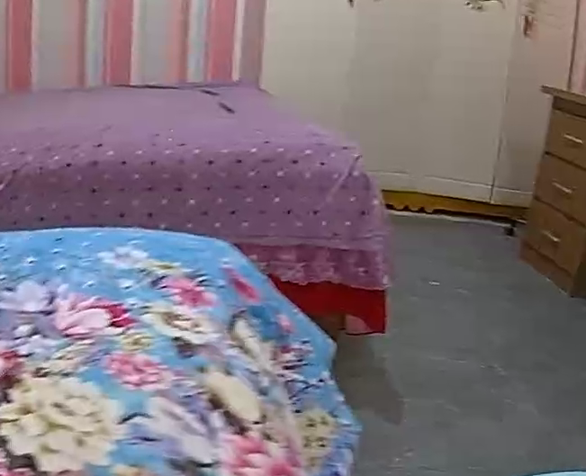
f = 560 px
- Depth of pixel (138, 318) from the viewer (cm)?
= 32.5
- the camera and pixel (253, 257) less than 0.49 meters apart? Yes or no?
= No
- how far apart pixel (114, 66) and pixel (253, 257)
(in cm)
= 210.3
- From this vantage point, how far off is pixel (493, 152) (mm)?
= 2638
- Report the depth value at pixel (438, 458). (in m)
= 0.975
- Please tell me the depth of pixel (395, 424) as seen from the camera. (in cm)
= 106.6
